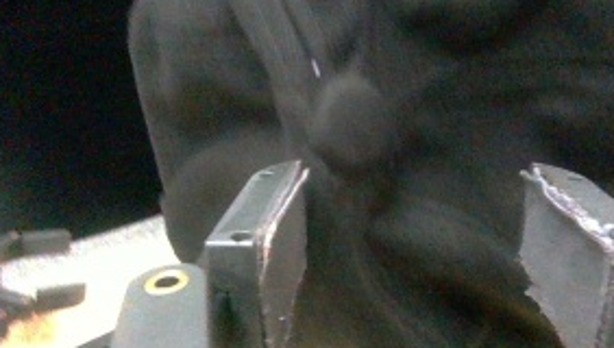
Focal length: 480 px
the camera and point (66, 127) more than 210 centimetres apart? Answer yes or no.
no
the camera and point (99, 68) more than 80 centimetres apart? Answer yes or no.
yes
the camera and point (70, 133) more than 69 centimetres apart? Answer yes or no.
yes
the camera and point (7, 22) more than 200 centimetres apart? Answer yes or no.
no
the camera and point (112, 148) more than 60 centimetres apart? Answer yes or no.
yes
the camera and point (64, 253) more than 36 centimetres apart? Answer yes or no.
yes
